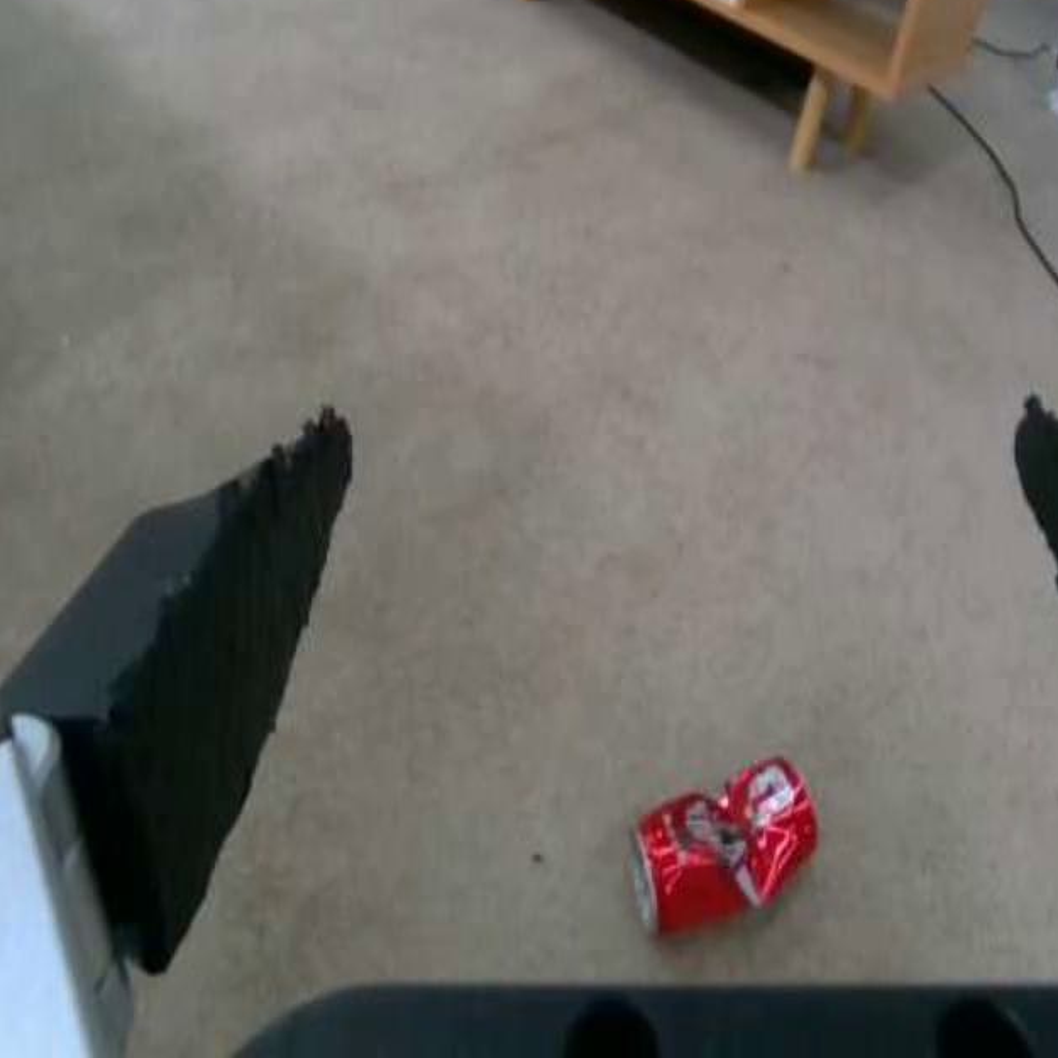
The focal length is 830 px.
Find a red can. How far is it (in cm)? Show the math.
Location: (725, 864)
Edges: (637, 888), (814, 811)
Apparent size = sqrt((814 - 637)^2 + (888 - 811)^2) = 193 px
True size: about 12.7 cm
Distance = focal length * true size / apparent size = 830 * 12.7 / 193 = 54.6 cm
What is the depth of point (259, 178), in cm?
107.3
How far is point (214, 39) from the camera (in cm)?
132.8
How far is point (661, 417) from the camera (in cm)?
89.3
